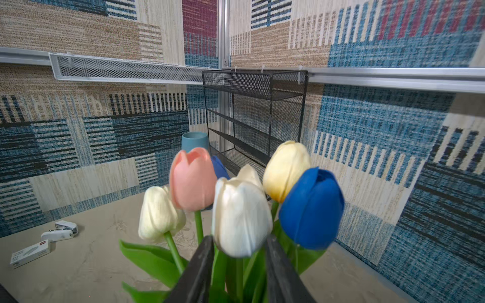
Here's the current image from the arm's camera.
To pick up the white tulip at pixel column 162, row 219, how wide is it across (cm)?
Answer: 3.3 cm
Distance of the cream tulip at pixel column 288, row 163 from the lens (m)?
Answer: 0.115 m
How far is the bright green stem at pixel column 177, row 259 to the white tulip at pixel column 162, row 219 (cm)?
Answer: 2.9 cm
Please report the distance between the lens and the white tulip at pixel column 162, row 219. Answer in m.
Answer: 0.127 m
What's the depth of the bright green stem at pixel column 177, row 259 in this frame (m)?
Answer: 0.124 m
